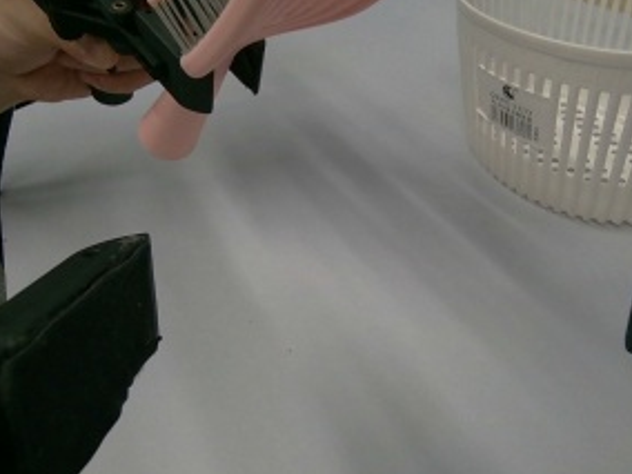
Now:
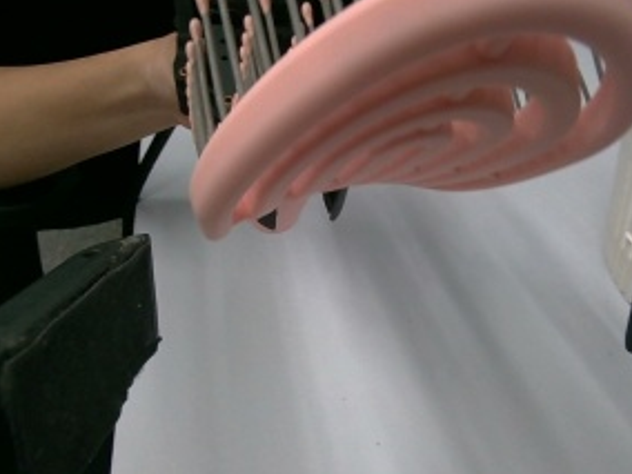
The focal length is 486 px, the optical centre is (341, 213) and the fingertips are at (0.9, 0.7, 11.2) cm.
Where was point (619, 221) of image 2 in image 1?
[470, 99]
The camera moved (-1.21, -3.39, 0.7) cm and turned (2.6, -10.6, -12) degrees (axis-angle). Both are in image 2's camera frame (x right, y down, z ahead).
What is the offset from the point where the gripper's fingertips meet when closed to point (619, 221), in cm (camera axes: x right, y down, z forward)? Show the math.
Same point in image 1: (470, 99)
Lens distortion: small
Corrected for the turn = (470, 99) rotated by (-2.6, 10.6, 12) degrees = (591, 155)
Shift in y = 155 - 221 = -66 px
Pixels from centre = 155 - 213 = -58 px
Depth = (focal length * move down - pixels from centre * move ahead) / shift = (486 * (-3.39) - (-58) * 0.7) / (-66) = (-1647.54 - (-40.6)) / (-66) = -1606.94 / (-66) = 24.3 cm
Right of the camera = (x - centre x) * depth / focal length = (619 - 341) * 24.3 / 486 = 13.9 cm
Down from the camera = (y - centre y) * depth / focal length = (221 - 213) * 24.3 / 486 = 0.4 cm
From the fingertips = (right, down, depth) - fingertips = (13.9, 0.4, 24.3) - (0.9, 0.7, 11.2) = (13.0, -0.3, 13.1) cm
Is that point where the fingertips would close? no
